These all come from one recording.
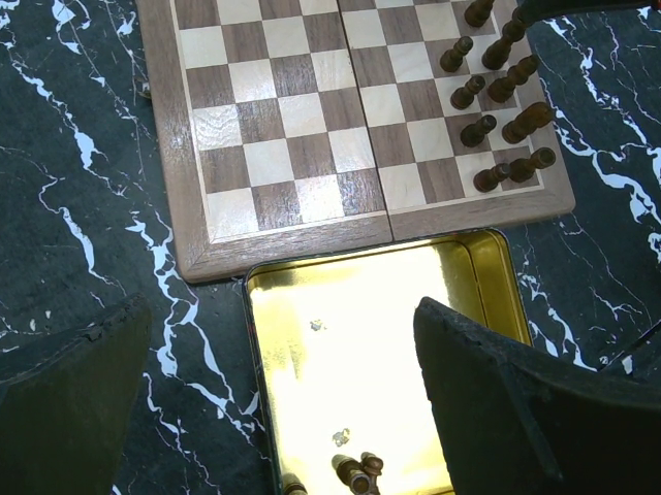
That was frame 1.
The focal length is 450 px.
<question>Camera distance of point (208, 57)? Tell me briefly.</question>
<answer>It's about 306 mm away.</answer>
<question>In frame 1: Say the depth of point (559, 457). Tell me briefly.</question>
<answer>73 mm, roughly.</answer>
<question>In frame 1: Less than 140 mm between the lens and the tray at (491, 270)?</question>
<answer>Nope</answer>
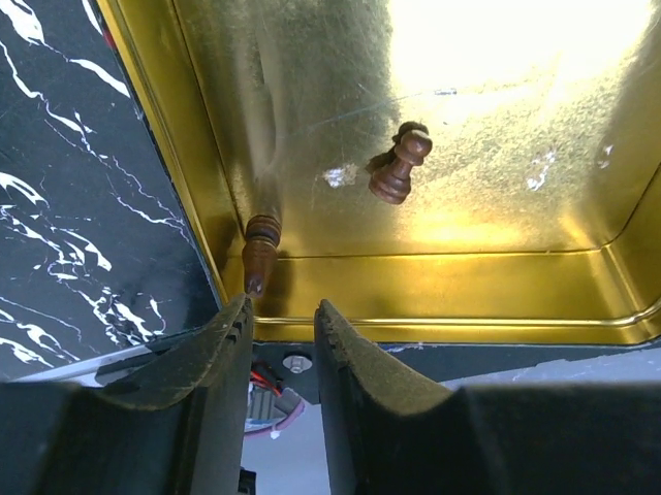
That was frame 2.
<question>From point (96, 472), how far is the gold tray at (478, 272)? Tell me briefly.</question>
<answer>Best guess: 198 mm.</answer>
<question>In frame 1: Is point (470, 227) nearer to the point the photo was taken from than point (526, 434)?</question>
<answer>Nope</answer>
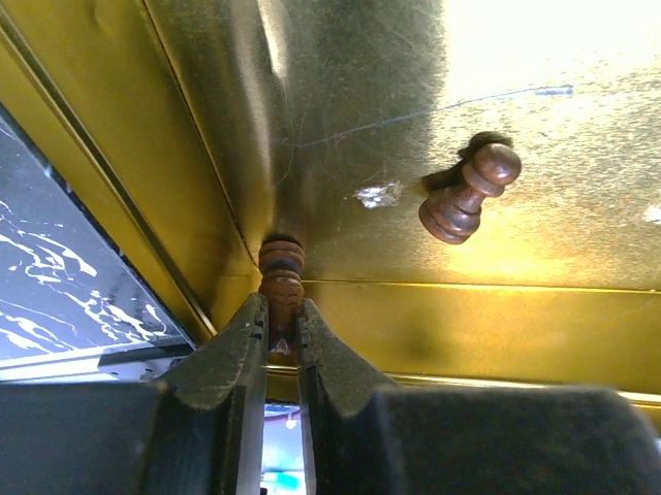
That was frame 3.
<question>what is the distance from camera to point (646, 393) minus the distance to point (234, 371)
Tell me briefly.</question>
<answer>By about 65 mm.</answer>
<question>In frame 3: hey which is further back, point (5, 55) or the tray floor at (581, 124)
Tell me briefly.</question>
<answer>I think the tray floor at (581, 124).</answer>
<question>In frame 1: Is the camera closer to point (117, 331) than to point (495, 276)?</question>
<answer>Yep</answer>
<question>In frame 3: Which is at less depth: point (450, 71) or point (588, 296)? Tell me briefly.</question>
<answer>Point (450, 71) is closer.</answer>
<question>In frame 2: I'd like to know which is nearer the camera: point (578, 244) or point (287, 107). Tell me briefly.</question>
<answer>The nearer one is point (287, 107).</answer>
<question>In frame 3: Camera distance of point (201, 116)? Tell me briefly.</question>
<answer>Its depth is about 116 mm.</answer>
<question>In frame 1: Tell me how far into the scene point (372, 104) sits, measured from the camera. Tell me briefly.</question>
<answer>That's 323 mm.</answer>
